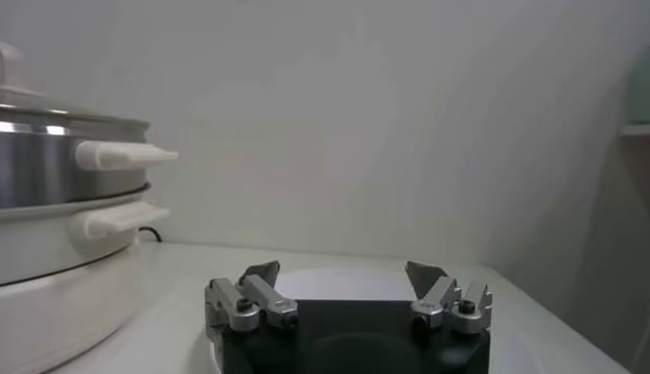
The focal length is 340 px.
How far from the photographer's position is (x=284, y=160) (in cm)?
62.6

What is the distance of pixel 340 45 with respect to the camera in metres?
0.593

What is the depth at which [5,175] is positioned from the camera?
238 millimetres

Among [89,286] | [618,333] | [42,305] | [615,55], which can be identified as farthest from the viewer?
[618,333]

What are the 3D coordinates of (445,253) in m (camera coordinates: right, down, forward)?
(0.235, 0.129, 0.647)

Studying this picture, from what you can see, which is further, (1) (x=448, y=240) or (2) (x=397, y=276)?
(1) (x=448, y=240)

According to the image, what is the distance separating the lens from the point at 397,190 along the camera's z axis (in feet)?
2.064

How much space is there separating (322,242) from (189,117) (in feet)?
1.133

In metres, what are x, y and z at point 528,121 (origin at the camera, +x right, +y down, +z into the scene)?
(0.370, -0.119, 0.601)

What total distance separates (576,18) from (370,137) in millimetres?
407

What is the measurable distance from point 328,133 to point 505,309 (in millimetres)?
398

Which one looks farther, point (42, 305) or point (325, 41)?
point (325, 41)

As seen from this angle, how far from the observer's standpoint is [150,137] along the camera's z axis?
636mm

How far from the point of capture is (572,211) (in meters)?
0.623

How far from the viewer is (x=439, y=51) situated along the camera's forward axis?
1.930 ft

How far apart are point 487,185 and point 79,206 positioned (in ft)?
2.018

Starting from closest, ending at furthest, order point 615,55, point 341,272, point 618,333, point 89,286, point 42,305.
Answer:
point 42,305, point 89,286, point 341,272, point 615,55, point 618,333

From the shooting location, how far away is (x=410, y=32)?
0.585 meters

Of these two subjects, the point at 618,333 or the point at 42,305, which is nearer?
the point at 42,305

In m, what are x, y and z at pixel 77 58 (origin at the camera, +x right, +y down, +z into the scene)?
(-0.466, -0.240, 0.631)

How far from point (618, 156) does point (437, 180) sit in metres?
0.332

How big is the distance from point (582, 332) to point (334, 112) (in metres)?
0.653

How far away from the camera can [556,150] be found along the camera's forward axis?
608 millimetres
